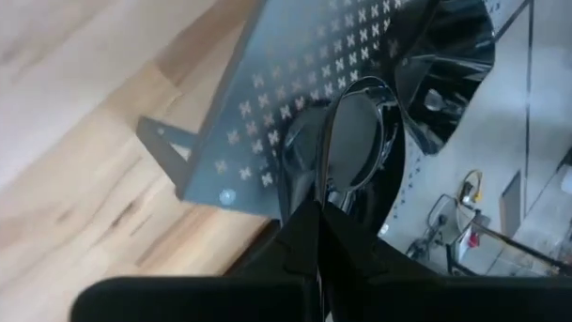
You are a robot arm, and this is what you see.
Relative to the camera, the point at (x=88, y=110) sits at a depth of 9.1 inches.
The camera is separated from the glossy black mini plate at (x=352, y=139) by 5.1 inches.
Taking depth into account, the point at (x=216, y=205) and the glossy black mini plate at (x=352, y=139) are 3.2 inches apart.
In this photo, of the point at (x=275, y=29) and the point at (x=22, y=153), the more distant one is the point at (x=22, y=153).
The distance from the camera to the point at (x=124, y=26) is 9.0 inches.
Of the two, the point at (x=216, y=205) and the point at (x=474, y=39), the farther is the point at (x=474, y=39).
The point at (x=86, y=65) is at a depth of 8.7 inches.
